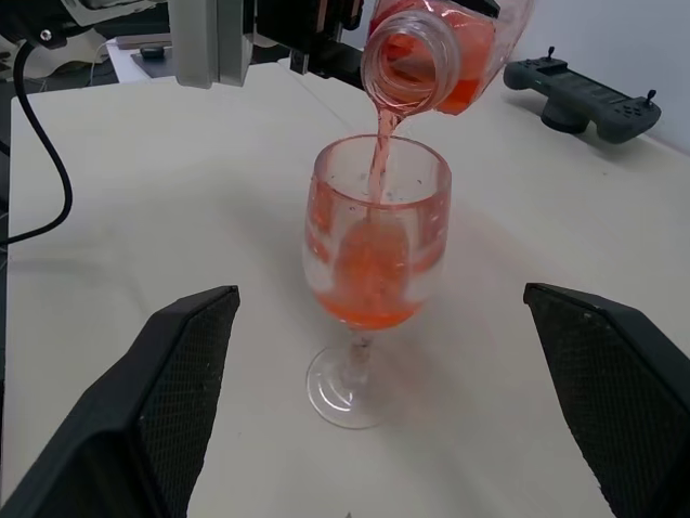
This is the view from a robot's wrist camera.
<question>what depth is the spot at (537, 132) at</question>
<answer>59.9 centimeters</answer>
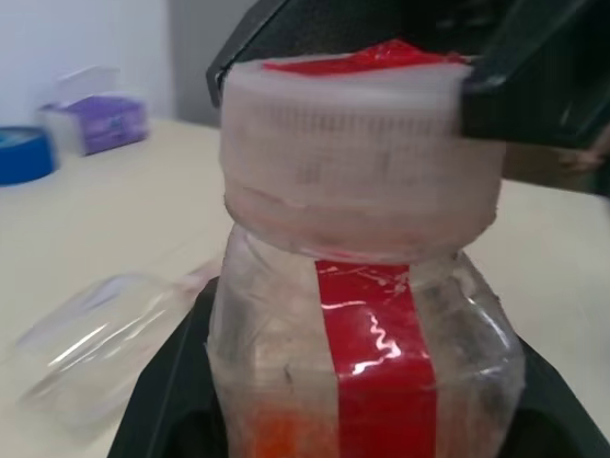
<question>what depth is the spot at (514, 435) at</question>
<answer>6.0 centimeters</answer>
